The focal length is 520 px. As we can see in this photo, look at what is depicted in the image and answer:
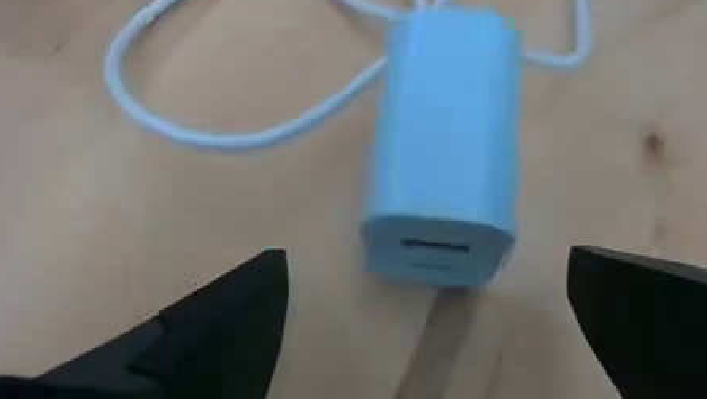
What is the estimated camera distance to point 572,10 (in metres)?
0.16

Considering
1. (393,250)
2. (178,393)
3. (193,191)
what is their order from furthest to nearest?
(193,191), (393,250), (178,393)

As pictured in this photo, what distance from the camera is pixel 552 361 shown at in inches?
4.61

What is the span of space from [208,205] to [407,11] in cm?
8.3

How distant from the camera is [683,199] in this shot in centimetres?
13.5

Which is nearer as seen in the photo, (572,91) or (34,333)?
(34,333)

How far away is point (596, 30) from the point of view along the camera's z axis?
157mm

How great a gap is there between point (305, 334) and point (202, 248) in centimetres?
3.2

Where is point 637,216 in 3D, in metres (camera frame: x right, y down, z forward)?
(0.075, 0.005, 0.133)

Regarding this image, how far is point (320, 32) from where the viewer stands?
150mm

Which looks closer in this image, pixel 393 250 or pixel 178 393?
pixel 178 393

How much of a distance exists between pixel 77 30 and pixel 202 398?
0.399 ft

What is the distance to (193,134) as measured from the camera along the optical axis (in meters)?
0.13

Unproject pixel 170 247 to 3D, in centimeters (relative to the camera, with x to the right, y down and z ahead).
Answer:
(-4.3, 1.1, 12.3)

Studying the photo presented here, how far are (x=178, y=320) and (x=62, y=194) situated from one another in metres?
0.07

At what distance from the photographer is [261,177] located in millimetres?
131

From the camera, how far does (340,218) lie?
128 mm
